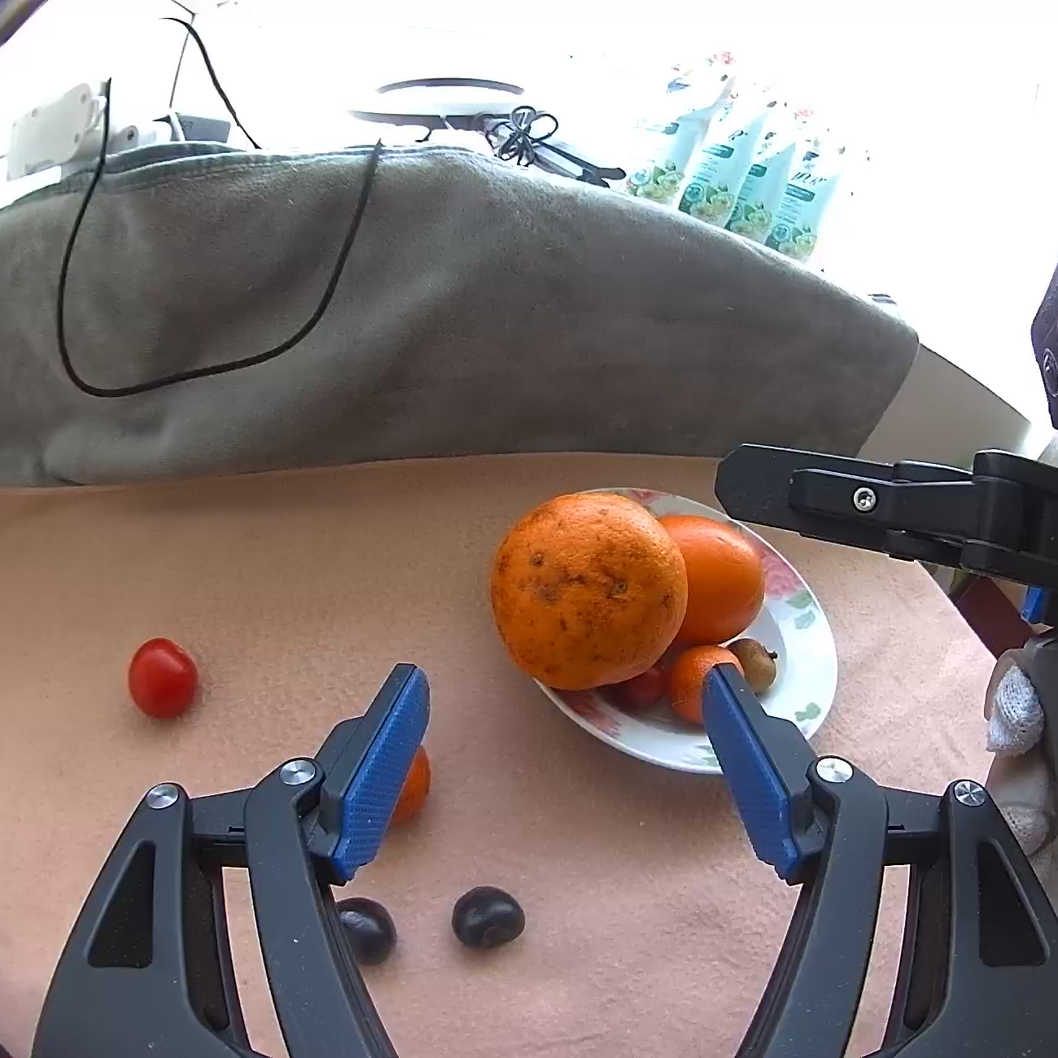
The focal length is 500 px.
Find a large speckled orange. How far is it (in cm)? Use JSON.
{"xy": [586, 578], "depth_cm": 16.2}
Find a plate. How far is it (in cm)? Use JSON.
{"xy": [789, 622], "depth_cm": 25.9}
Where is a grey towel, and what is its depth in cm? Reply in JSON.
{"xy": [504, 310], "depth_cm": 23.7}
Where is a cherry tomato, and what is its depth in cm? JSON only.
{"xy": [161, 674], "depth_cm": 14.3}
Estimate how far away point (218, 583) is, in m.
0.203
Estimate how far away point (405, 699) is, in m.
0.100
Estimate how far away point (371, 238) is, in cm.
19.6
